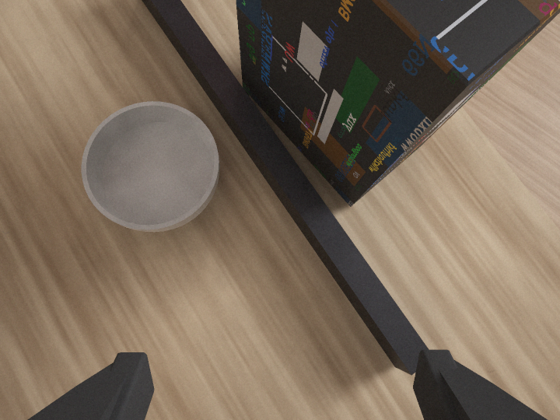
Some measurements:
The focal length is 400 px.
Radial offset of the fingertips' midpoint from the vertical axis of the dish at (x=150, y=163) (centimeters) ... 10.6
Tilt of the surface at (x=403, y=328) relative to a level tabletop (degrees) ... 0
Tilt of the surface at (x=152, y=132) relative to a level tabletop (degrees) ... 0
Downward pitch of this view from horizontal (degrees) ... 77
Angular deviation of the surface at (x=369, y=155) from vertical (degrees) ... 0
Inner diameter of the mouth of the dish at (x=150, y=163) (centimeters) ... 6.6
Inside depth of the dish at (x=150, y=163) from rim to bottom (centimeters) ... 1.7
